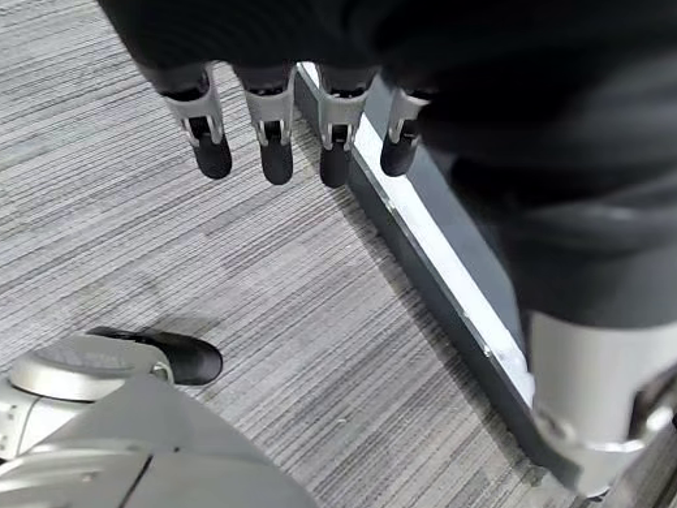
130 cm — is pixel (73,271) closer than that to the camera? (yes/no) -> Yes
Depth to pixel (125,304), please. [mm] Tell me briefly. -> Pixel (125,304) is at a depth of 563 mm.
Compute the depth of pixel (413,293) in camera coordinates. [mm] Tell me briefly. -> In camera coordinates, pixel (413,293) has a depth of 734 mm.
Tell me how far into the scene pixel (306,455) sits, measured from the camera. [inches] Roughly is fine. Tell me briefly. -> Pixel (306,455) has a depth from the camera of 24 in.
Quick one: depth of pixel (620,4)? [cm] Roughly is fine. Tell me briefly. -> Pixel (620,4) is at a depth of 4 cm.
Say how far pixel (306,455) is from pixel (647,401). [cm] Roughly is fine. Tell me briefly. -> Measured in 3D, the distance from pixel (306,455) to pixel (647,401) is 60 cm.
